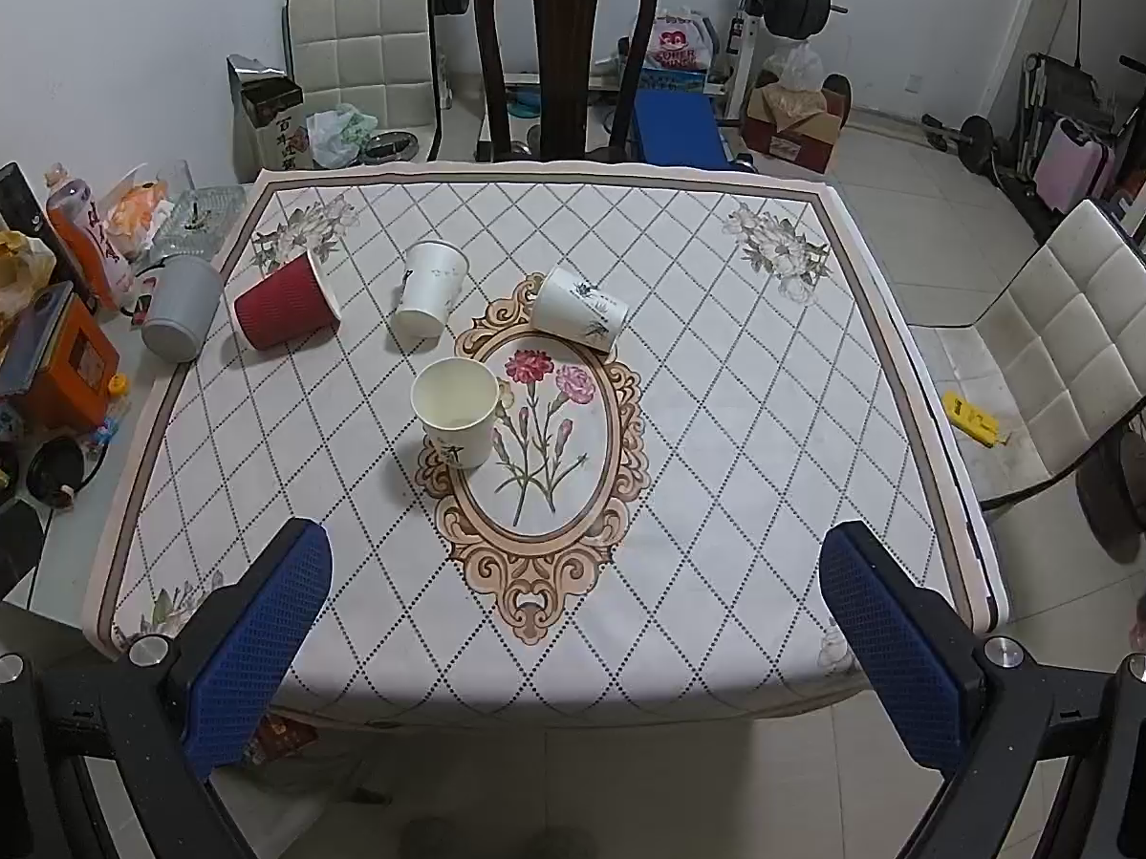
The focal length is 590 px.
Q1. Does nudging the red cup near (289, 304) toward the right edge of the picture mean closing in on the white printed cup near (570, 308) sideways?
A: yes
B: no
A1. A: yes

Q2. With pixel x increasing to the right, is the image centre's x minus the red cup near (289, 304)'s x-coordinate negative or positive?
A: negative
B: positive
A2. B: positive

